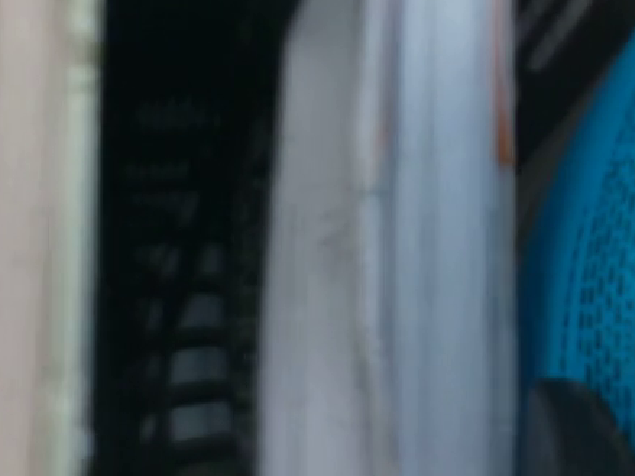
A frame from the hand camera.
Q: depth of the surface at (559, 381)
[cm] Roughly is fine.
A: 11
Q: depth of the surface at (561, 446)
[cm] Roughly is fine.
A: 9
Q: depth of the surface at (602, 385)
[cm] Roughly is fine.
A: 10
Q: depth of the surface at (619, 428)
[cm] Roughly is fine.
A: 9
Q: depth of the surface at (629, 434)
[cm] Roughly is fine.
A: 10
Q: depth of the surface at (554, 407)
[cm] Roughly is fine.
A: 10
Q: how far away is the surface at (602, 385) from the surface at (629, 434)
[cm] Roughly is fine.
A: 1
